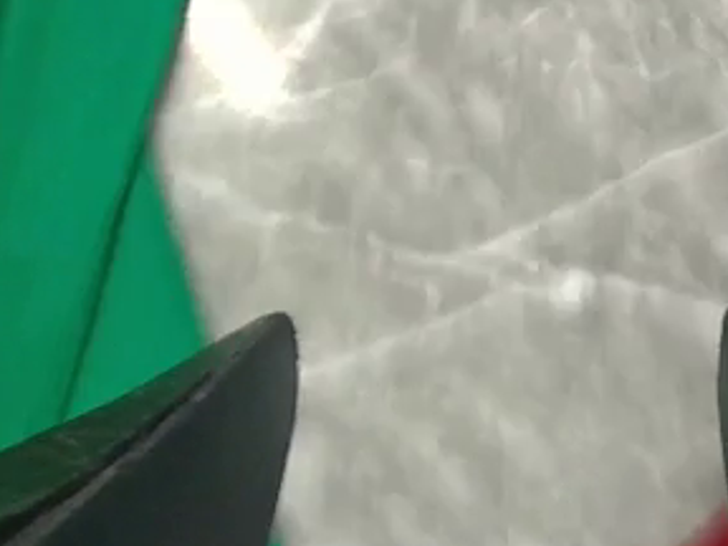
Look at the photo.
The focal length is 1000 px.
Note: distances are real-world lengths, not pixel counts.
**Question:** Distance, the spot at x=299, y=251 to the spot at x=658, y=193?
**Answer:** 14.1 centimeters

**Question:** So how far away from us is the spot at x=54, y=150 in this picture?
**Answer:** 36.9 centimeters

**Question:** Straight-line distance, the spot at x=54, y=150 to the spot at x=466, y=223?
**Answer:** 14.8 centimeters

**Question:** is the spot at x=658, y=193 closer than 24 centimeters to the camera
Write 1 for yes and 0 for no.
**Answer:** 0

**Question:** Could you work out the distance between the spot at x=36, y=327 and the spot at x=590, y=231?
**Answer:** 20.3 centimeters

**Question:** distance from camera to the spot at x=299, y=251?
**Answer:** 37.7 centimeters

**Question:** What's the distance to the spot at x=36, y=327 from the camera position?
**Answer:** 37.1 centimeters

